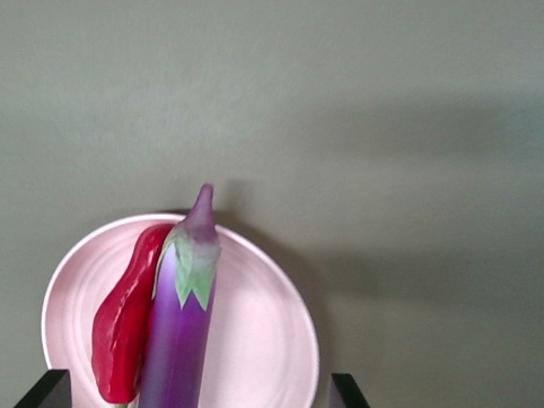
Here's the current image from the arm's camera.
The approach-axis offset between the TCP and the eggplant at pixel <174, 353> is 0.095 m.
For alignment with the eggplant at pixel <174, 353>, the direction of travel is left.
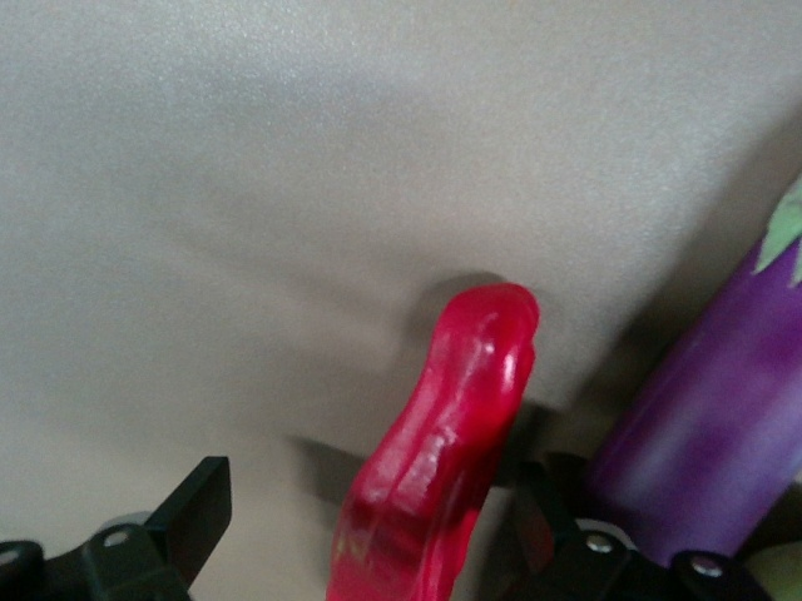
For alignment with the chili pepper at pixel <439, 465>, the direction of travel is right.
